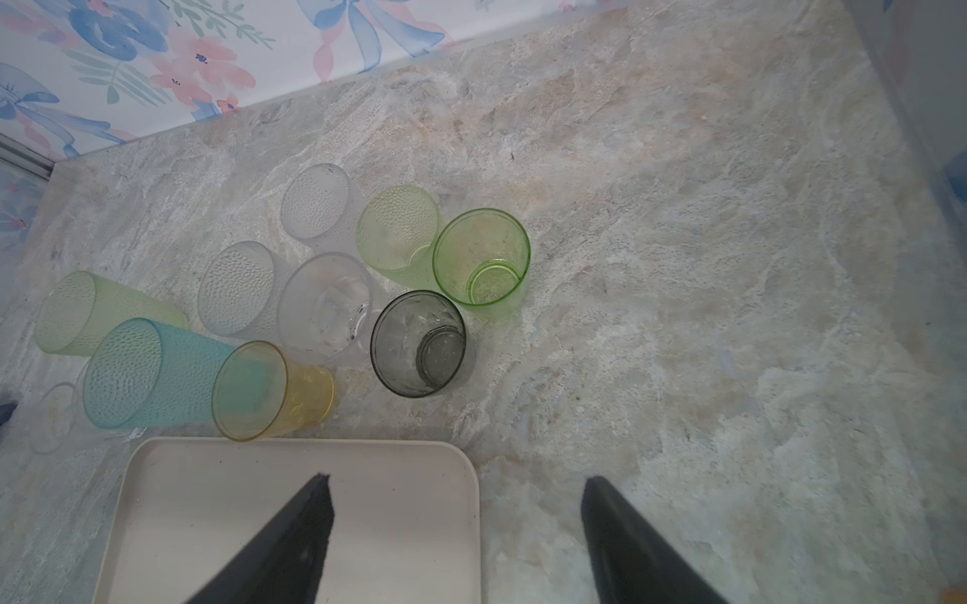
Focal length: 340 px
* **forward reach from the gripper tips to the tray at pixel column 203, row 489:** 167 mm
* **sideways alignment to the tray at pixel column 203, row 489:** Left by 254 mm
